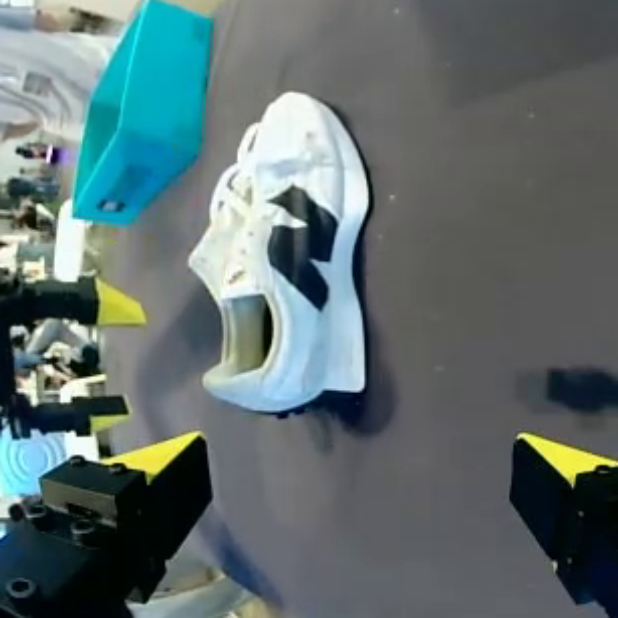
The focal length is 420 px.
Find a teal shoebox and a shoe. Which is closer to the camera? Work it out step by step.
Teal shoebox: pixel (143, 125), depth ≈ 52.1 cm
Shoe: pixel (290, 204), depth ≈ 33.4 cm
Depths: 33.4 < 52.1
Answer: shoe
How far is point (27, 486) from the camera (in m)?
2.185
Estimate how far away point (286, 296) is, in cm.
30.6
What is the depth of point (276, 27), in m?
0.485
